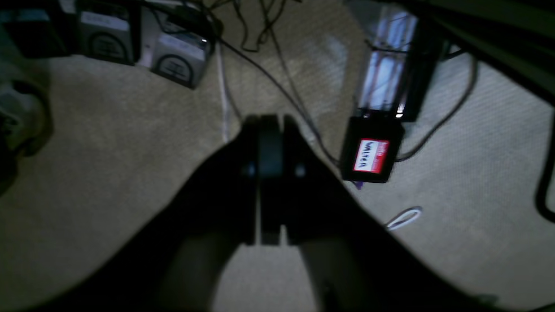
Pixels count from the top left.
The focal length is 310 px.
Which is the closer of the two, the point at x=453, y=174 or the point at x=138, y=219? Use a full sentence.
The point at x=453, y=174 and the point at x=138, y=219 differ in depth, and the closer of them is the point at x=453, y=174.
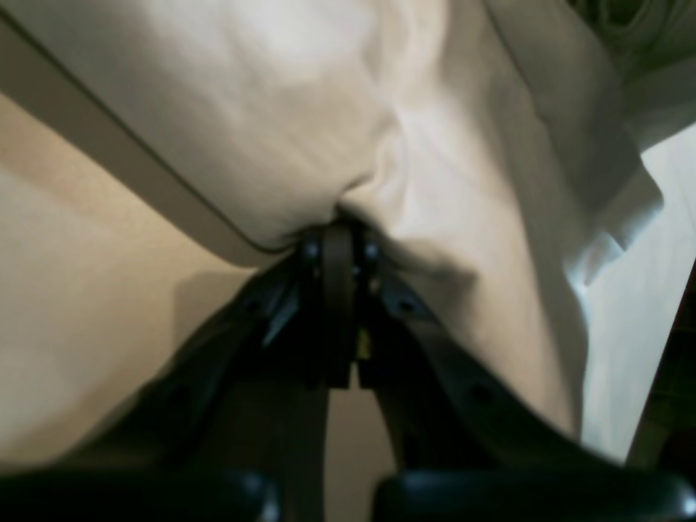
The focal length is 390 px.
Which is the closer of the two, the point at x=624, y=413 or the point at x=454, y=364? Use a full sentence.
The point at x=624, y=413 and the point at x=454, y=364 differ in depth, and the closer of them is the point at x=454, y=364.
